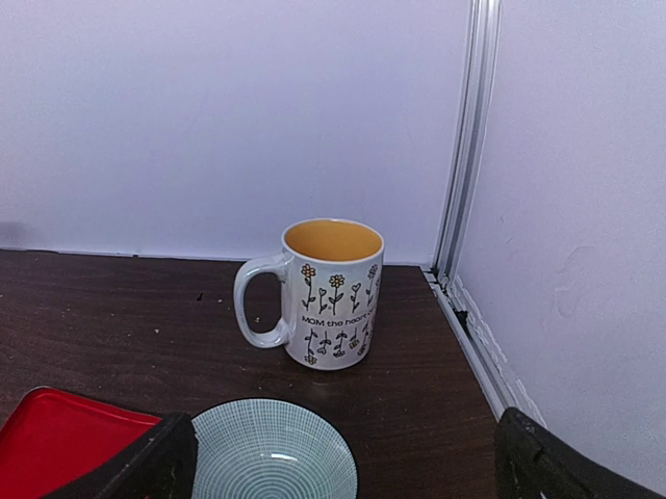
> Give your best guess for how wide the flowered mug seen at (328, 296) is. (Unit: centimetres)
12.2 cm
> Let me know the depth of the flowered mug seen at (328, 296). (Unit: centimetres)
27.9 cm
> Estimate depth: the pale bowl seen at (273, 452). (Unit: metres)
0.204 m
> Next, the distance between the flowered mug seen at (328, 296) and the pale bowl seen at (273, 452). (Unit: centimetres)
12.7 cm
